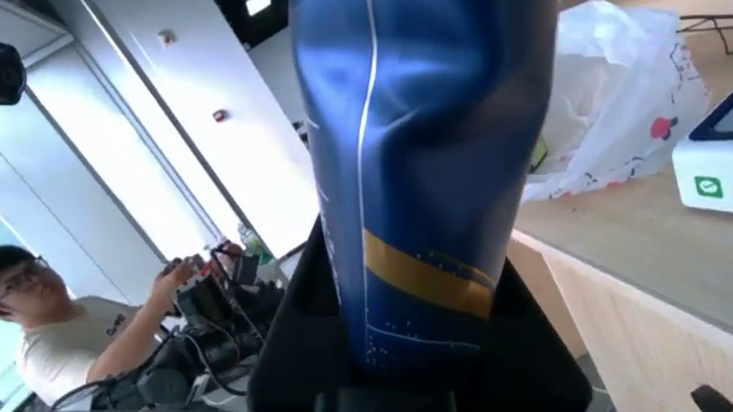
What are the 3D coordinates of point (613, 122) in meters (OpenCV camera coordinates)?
(0.236, -0.079, 0.391)

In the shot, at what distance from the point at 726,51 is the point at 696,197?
412mm

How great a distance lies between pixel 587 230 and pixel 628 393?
15.8cm

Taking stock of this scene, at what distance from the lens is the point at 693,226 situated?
320 millimetres

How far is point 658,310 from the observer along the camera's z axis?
272 millimetres

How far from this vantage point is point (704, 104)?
0.409 meters

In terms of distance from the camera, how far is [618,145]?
1.265 ft

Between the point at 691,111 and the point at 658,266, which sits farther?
the point at 691,111

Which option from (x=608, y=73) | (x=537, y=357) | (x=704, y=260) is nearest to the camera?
(x=537, y=357)

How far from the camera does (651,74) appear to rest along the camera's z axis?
39.5 centimetres

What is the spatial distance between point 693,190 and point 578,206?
0.428ft

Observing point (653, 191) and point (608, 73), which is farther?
point (608, 73)

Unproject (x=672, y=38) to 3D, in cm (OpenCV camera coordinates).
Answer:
(30.5, -16.8, 40.8)

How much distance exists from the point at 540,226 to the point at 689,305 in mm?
194

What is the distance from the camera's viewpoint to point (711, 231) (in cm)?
30.5

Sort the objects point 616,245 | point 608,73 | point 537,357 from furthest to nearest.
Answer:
1. point 608,73
2. point 616,245
3. point 537,357

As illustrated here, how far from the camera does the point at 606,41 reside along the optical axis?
51.1 centimetres

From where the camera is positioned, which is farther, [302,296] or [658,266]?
[658,266]

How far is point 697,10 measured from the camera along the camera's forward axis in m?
0.658

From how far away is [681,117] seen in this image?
1.303ft

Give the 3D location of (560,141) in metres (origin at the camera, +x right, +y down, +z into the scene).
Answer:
(0.280, -0.093, 0.593)

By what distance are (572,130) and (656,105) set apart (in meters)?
0.215

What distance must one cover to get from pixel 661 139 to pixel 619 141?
1.81 inches
